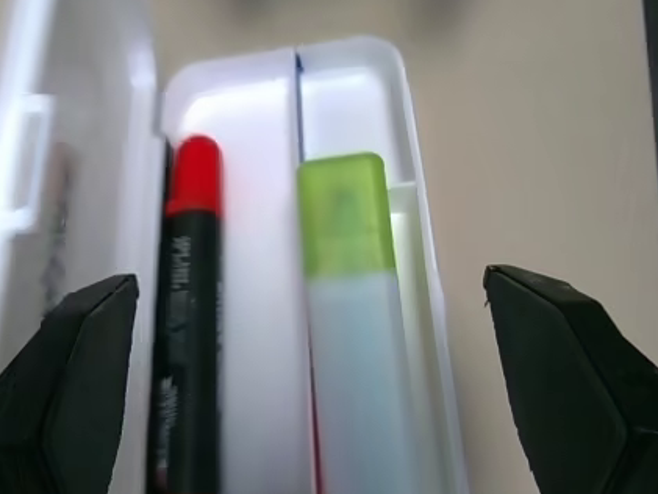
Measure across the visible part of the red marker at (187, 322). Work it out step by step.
Real span ≈ 1.5 cm
Edges: (167, 322), (217, 323)
Apparent span = √((217 − 167)² + (323 − 322)²) = 50 px
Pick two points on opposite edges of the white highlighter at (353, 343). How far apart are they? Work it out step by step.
Real span ≈ 2.6 cm
Edges: (311, 347), (406, 339)
Apparent span = √((406 − 311)² + (347 − 339)²) = 95 px
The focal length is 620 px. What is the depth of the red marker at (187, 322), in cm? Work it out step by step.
Depth = focal length × real span / apparent span = 620 × 1.5 / 50 = 18.6 cm
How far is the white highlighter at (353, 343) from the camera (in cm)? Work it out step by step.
Depth = focal length × real span / apparent span = 620 × 2.6 / 95 = 17.0 cm
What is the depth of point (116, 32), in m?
0.193
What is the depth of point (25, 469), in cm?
7.8
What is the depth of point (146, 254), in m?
0.196
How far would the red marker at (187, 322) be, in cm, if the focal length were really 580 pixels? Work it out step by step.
Depth = focal length × real span / apparent span = 580 × 1.5 / 50 = 17.4 cm
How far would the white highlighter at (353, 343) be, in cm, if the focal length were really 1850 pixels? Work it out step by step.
Depth = focal length × real span / apparent span = 1850 × 2.6 / 95 = 50.6 cm
